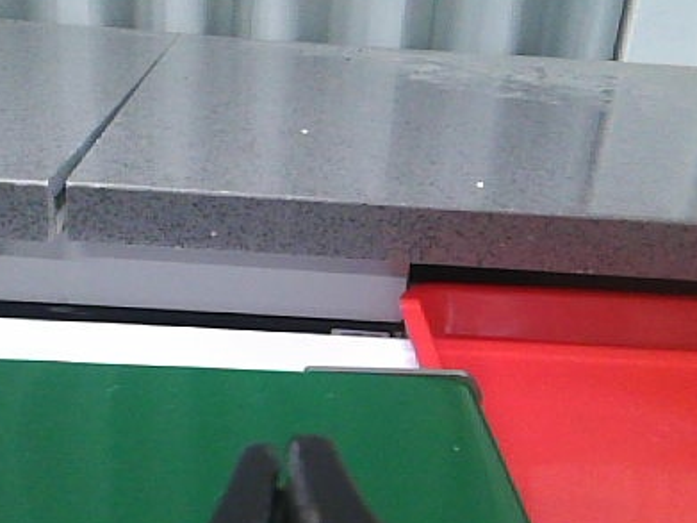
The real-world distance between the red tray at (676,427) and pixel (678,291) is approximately 109 mm.
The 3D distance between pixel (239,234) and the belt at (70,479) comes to 249 mm.
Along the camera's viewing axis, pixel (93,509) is 292 mm out.
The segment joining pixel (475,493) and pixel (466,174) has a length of 322 mm.
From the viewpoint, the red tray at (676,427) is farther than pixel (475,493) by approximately 186 mm.
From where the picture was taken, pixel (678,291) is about 584 mm away.
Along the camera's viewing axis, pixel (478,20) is 1087 mm out.
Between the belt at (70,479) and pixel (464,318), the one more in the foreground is the belt at (70,479).
